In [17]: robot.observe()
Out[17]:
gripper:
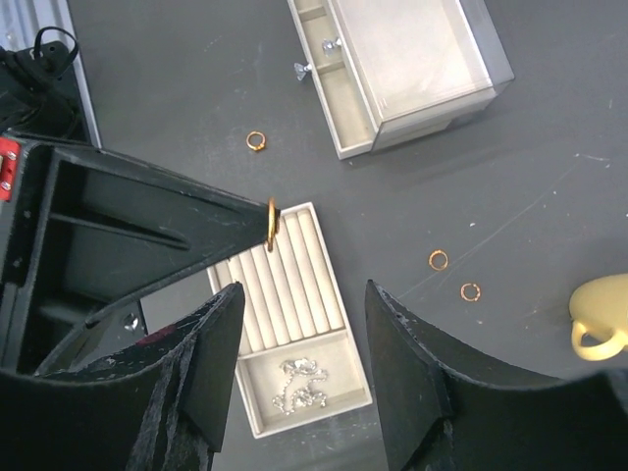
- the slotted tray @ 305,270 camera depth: 43.6 centimetres.
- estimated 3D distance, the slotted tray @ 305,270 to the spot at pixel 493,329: 22.9 centimetres.
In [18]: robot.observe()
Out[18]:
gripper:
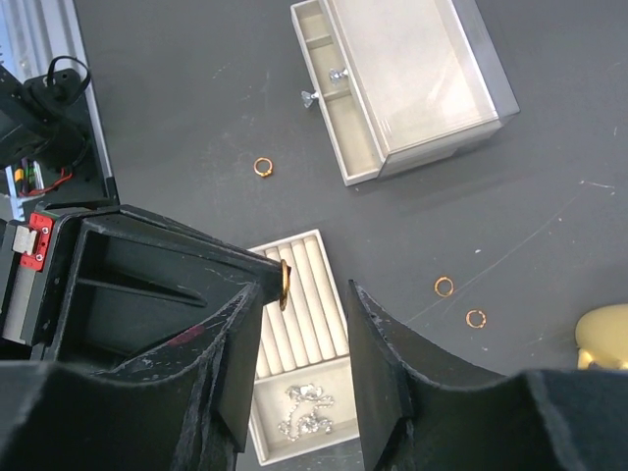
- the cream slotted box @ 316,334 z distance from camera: 43.6 centimetres.
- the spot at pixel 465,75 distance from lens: 41.8 centimetres.
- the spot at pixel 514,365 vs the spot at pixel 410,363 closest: The spot at pixel 410,363.
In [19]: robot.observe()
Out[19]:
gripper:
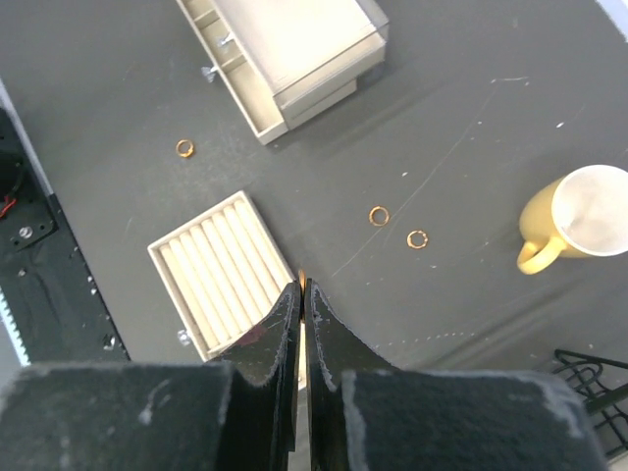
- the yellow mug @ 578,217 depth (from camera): 38.5 centimetres.
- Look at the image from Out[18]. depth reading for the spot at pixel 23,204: 46.9 centimetres.
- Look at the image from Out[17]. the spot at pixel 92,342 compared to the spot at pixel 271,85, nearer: The spot at pixel 92,342.
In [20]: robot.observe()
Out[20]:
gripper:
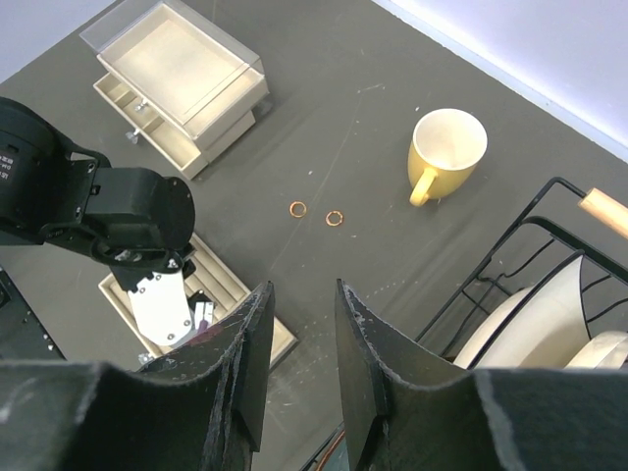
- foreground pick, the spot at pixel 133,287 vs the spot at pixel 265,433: The spot at pixel 133,287.
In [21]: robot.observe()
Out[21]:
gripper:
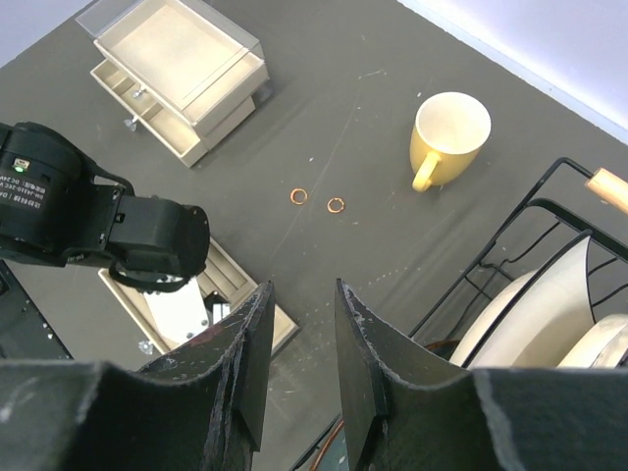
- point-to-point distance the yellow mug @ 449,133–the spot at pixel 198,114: 31.4 centimetres.
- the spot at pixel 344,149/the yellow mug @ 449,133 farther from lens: The spot at pixel 344,149.
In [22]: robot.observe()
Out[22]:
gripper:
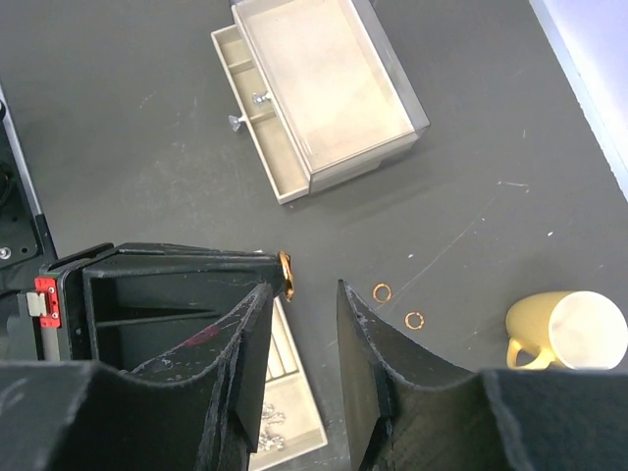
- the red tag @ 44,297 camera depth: 14.1 centimetres.
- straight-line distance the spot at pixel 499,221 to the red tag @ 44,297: 48.9 centimetres.
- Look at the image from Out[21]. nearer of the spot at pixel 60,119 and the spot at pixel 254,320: The spot at pixel 254,320.
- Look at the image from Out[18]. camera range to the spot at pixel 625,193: 45.8 centimetres.
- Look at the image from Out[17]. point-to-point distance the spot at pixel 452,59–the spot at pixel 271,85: 21.1 centimetres.
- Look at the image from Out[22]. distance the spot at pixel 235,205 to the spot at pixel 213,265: 32.1 centimetres.
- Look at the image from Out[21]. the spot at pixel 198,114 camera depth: 48.6 centimetres.
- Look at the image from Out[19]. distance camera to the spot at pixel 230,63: 47.2 centimetres.
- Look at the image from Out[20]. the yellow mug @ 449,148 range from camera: 47.4 centimetres.
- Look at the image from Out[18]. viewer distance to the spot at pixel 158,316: 16.2 centimetres.
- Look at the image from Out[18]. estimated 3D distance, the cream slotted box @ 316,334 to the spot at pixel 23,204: 39.2 centimetres.
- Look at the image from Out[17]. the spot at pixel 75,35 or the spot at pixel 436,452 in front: The spot at pixel 436,452.
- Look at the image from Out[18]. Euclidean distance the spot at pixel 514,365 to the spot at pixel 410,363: 43.8 centimetres.
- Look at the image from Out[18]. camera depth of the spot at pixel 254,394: 43.5 centimetres.
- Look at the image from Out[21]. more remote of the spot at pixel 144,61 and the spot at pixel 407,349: The spot at pixel 144,61.
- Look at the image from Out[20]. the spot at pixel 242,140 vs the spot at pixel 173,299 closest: The spot at pixel 173,299.
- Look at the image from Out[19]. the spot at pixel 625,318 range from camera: 41.3 centimetres.
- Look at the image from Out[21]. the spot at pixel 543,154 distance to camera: 51.3 centimetres.
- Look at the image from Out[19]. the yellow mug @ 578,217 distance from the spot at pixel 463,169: 12.8 centimetres.
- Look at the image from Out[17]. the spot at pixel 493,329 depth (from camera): 44.1 centimetres.
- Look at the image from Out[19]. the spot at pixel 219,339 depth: 44.7 centimetres.
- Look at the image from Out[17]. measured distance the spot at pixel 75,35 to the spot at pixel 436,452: 60.0 centimetres.
